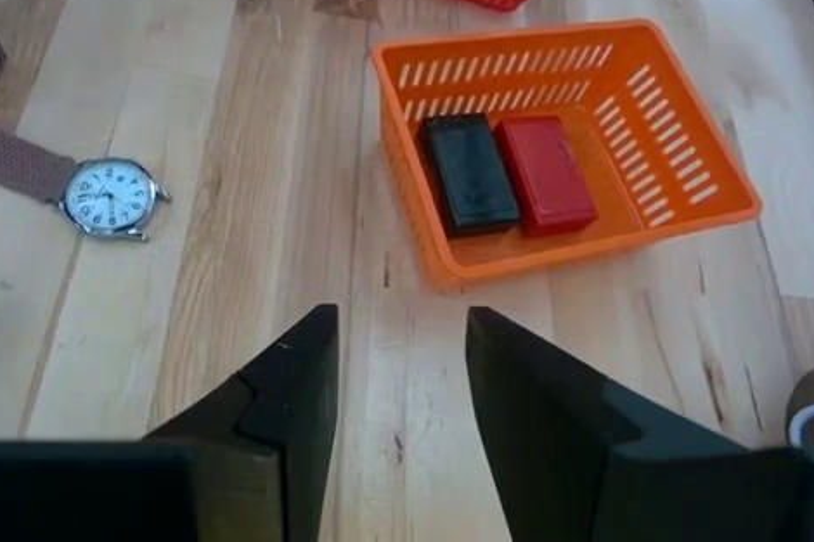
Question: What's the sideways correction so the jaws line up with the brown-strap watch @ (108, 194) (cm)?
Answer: 12.0 cm left

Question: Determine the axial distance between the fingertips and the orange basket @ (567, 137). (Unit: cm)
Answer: about 19.6 cm

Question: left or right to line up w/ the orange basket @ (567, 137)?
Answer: right

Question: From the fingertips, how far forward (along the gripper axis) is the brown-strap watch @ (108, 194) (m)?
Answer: about 0.147 m

